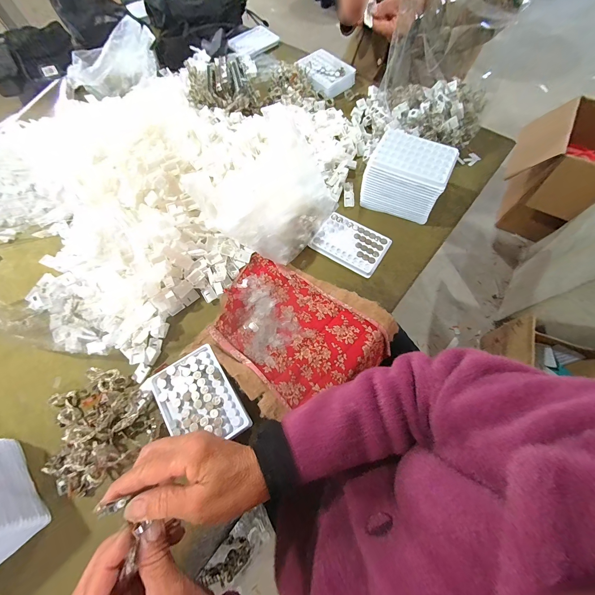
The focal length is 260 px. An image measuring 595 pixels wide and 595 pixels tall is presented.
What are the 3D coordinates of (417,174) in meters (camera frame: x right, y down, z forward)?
(0.191, -0.196, 0.422)

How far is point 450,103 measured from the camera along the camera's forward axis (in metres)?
0.504

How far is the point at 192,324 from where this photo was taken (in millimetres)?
447

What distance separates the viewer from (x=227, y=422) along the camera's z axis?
35.5cm

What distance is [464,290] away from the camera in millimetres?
1259

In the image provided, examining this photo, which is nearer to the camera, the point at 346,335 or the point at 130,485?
the point at 130,485

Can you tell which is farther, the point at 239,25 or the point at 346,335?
the point at 239,25

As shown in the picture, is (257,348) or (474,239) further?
(474,239)

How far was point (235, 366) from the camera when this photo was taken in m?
0.387

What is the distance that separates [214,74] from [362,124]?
0.377m

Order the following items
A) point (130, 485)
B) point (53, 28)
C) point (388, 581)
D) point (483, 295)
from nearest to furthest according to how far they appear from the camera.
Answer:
point (388, 581), point (130, 485), point (53, 28), point (483, 295)

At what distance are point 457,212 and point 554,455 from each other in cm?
45.3

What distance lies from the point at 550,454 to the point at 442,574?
129 mm

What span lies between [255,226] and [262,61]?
65.6cm

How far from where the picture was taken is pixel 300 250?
1.586 ft

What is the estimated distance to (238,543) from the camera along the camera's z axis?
2.530 ft

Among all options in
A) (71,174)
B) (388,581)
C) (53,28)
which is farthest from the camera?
(53,28)

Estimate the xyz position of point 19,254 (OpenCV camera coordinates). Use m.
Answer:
(-0.546, -0.085, 0.519)

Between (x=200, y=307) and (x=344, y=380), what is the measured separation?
26.9 centimetres

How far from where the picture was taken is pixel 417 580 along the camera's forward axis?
0.199 m

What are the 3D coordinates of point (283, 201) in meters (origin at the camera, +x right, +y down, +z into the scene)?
(-0.023, -0.160, 0.440)

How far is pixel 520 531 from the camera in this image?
136 mm

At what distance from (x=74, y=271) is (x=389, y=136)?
23.58 inches
